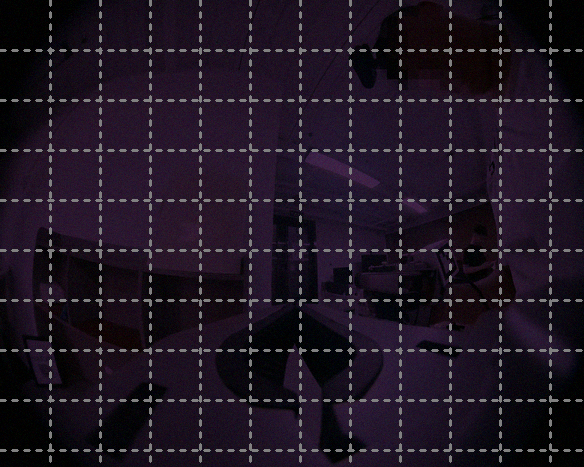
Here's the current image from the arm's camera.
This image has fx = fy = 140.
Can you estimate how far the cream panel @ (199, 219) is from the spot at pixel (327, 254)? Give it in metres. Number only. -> 3.63
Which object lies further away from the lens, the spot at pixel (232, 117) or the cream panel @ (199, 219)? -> spot at pixel (232, 117)
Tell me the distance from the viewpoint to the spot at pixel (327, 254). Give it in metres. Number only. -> 3.68
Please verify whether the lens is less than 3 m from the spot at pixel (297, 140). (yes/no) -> yes
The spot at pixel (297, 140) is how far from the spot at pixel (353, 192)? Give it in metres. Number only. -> 1.72
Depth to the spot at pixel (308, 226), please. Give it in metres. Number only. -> 3.85
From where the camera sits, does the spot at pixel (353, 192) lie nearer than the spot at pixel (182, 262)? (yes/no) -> no
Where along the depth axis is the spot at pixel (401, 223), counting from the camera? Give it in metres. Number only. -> 4.07
